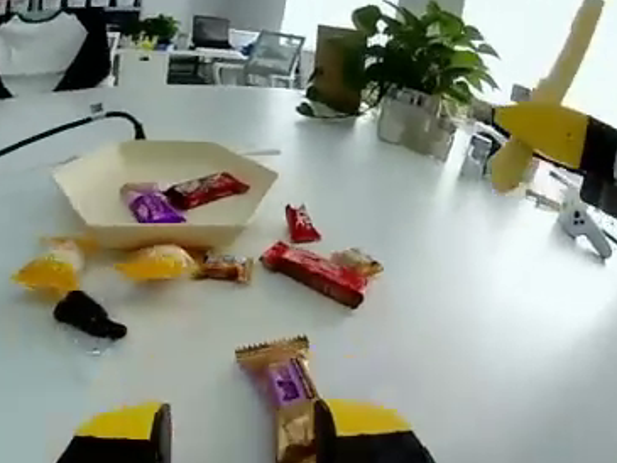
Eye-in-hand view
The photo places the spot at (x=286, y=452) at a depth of 13.5 cm.
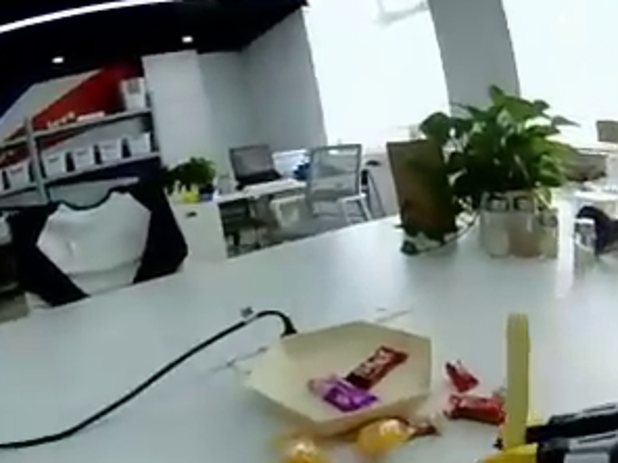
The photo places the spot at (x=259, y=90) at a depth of 530.2 cm.
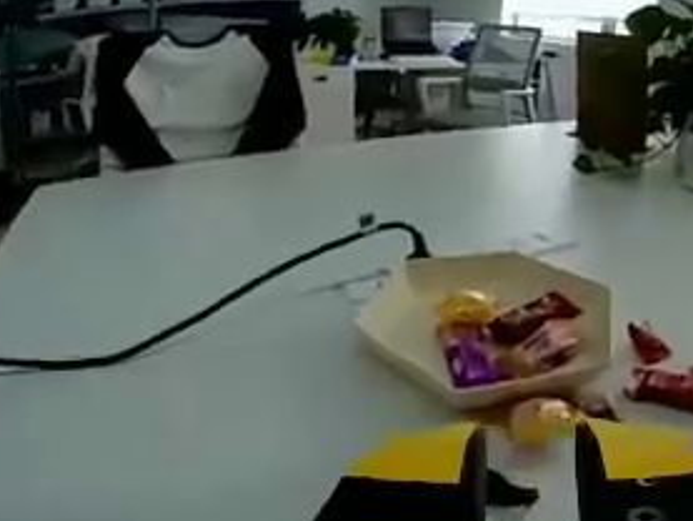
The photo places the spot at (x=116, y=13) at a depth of 410.9 cm.
